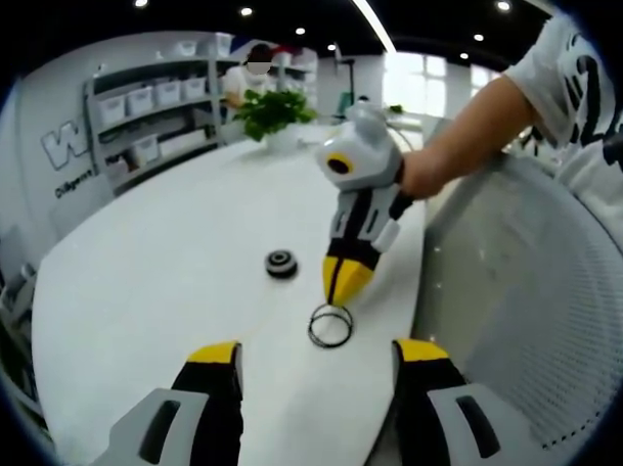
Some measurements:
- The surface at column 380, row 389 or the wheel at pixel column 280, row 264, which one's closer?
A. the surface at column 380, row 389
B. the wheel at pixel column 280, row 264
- A.
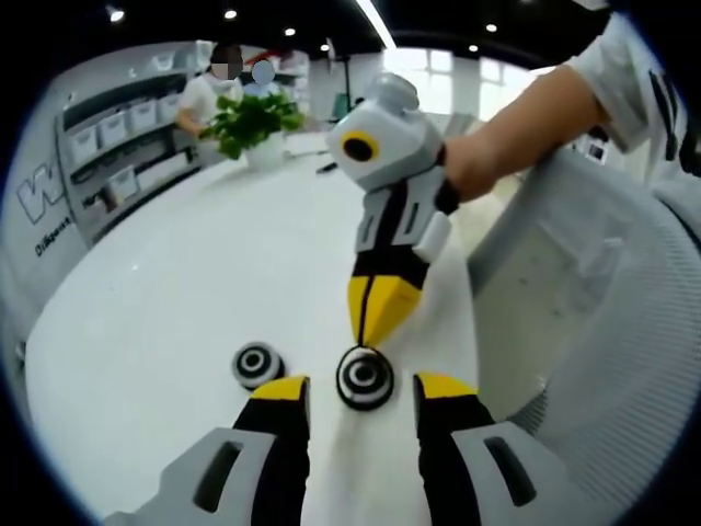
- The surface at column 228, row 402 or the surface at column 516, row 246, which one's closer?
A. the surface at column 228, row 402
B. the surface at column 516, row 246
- A.
